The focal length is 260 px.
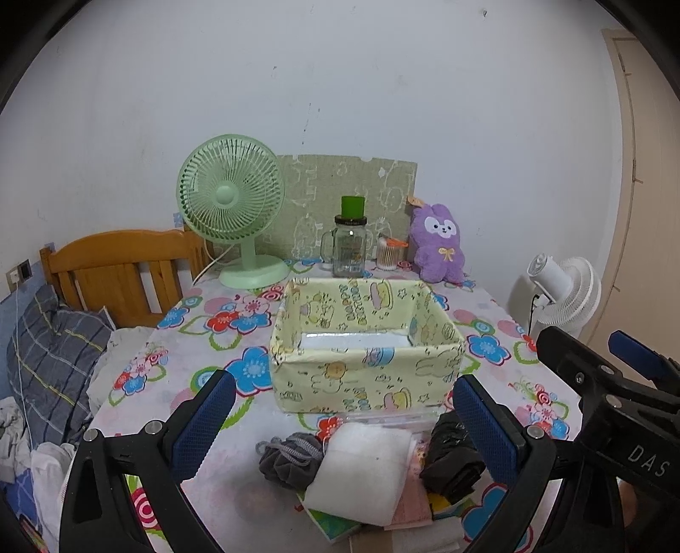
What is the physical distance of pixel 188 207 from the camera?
1.387 feet

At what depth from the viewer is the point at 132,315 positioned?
72.5cm

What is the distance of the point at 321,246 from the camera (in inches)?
28.03

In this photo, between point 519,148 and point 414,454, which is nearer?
point 414,454

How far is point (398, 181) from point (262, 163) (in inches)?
14.95

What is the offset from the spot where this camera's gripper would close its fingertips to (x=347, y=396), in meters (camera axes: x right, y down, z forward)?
(0.005, 0.068, 0.128)

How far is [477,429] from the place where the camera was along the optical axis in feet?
0.262

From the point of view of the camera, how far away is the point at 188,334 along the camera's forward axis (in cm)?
38.9

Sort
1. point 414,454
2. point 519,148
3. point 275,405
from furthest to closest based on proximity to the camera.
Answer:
1. point 519,148
2. point 275,405
3. point 414,454

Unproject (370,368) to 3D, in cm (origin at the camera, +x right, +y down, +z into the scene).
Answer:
(2.6, 6.8, 24.2)

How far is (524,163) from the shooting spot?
0.609 metres

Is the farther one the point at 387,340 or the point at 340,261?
the point at 340,261

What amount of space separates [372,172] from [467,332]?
1.515 feet

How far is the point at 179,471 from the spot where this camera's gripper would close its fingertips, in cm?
9.2

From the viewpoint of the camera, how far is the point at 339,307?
37.6 cm

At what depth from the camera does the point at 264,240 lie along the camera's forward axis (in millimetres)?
691

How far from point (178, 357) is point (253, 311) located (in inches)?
6.64

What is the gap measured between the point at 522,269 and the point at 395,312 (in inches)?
28.03

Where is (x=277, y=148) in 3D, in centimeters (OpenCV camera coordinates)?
(-16.7, -38.0, 57.8)

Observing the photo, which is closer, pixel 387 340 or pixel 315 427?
pixel 315 427

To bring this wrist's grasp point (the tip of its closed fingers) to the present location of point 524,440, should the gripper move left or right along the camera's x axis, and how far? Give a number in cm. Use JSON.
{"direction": "right", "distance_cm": 5.6}

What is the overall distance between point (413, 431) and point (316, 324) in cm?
20.7

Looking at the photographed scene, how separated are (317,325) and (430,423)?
21.5 cm

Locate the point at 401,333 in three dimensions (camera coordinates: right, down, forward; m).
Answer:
(0.090, 0.056, 0.395)

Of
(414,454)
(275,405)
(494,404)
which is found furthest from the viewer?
(275,405)

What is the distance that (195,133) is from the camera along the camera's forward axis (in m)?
0.521

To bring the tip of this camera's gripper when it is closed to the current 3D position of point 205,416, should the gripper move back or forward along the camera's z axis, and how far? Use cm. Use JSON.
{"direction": "back", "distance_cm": 5.2}
